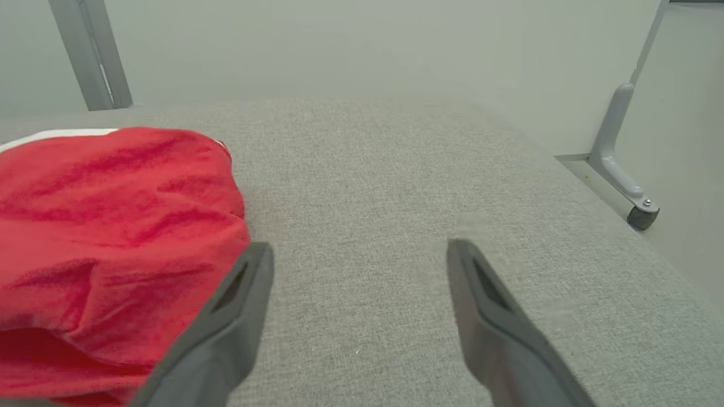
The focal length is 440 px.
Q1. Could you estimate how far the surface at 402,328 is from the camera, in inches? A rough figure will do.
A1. About 9 inches

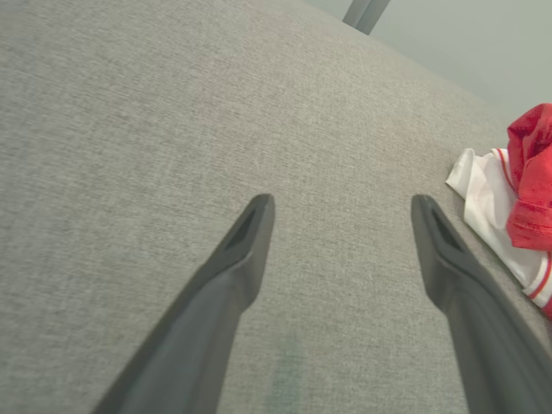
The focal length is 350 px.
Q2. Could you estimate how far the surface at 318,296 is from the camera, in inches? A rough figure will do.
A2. About 6 inches

